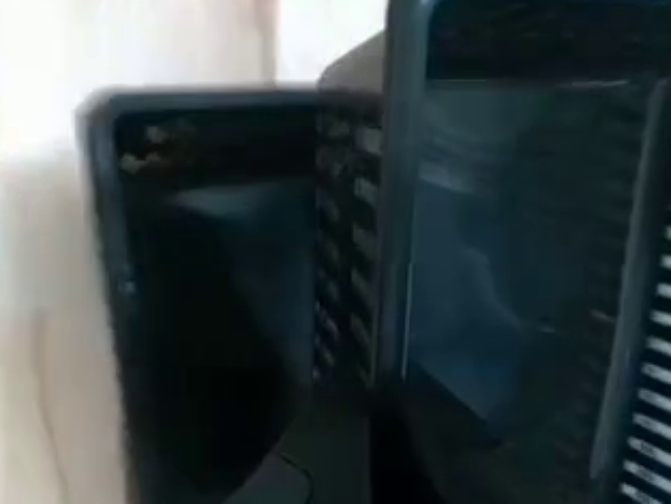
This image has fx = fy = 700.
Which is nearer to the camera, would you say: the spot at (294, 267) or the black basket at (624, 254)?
black basket at (624, 254)
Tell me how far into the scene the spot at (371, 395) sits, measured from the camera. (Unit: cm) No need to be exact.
9
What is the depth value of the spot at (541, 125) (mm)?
177
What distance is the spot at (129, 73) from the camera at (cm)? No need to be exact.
21
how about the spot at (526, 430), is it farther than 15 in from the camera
no
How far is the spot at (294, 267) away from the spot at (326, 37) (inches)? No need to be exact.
3
